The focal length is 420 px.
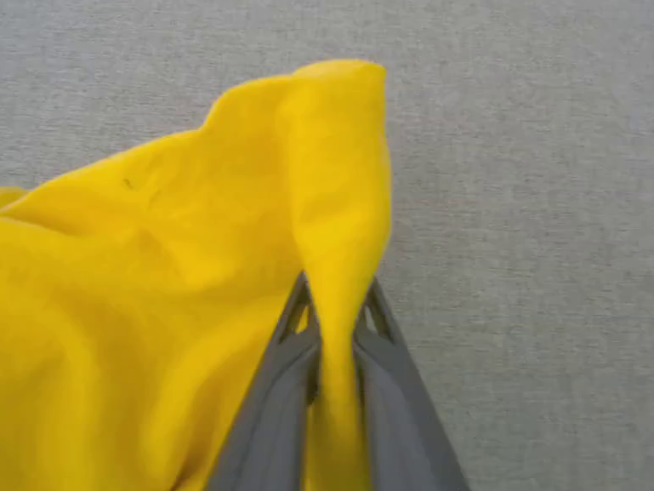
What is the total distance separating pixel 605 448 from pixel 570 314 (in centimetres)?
5.1

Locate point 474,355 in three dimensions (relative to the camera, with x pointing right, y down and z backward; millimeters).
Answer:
(56, 42, -156)

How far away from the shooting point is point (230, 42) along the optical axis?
0.201 metres

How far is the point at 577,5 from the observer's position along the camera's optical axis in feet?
0.730

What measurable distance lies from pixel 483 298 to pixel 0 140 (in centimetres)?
20.8

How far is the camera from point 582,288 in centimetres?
16.6

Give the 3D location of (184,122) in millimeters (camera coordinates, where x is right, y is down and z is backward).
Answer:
(-61, -53, -182)

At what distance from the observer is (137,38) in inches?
7.88

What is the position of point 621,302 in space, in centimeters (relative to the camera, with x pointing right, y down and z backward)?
(12.0, 2.3, -16.5)

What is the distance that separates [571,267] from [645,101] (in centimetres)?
10.4

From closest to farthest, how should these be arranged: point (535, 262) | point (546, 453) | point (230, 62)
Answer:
point (546, 453) < point (535, 262) < point (230, 62)

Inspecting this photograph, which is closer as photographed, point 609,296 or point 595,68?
point 609,296

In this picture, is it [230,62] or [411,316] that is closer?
[411,316]

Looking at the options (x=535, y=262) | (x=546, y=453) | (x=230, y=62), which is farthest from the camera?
(x=230, y=62)

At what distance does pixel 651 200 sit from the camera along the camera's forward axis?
0.599 ft

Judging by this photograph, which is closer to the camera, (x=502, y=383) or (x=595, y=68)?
(x=502, y=383)

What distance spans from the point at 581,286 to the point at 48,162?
0.730 ft

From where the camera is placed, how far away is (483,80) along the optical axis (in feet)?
0.653

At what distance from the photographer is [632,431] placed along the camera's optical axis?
0.493 feet

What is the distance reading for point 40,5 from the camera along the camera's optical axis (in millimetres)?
209

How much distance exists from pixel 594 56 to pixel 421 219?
13.6 centimetres

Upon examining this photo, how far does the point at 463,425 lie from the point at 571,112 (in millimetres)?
152

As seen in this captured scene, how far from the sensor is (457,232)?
0.171 metres
